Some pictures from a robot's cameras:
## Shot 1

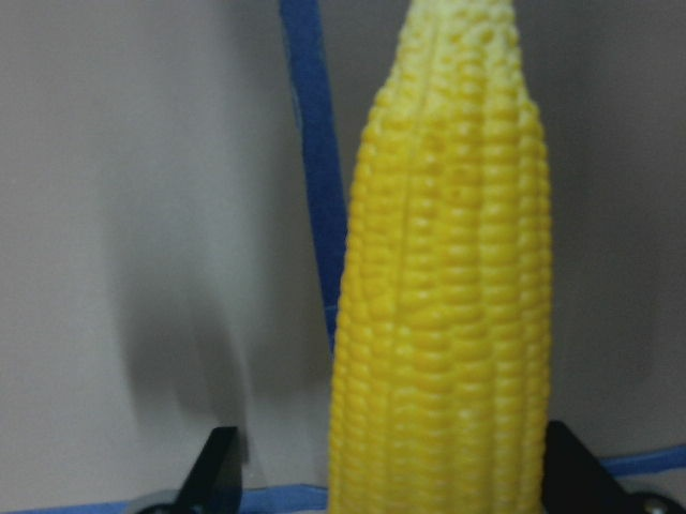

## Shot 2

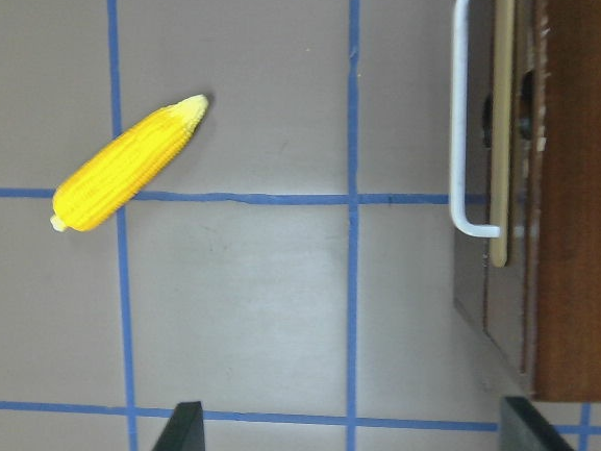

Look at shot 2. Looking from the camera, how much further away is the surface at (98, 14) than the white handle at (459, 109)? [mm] 171 mm
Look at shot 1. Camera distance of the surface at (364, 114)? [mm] 131 mm
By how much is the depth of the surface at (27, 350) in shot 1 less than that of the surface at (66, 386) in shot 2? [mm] 391 mm
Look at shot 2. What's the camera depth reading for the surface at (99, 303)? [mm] 525 mm
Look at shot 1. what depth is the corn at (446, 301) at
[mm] 99 mm
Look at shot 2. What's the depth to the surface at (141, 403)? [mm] 532 mm
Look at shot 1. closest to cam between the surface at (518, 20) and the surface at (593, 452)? The surface at (518, 20)
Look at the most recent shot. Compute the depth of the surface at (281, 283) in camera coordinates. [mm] 504 mm
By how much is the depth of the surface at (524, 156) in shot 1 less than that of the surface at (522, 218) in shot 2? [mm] 181 mm
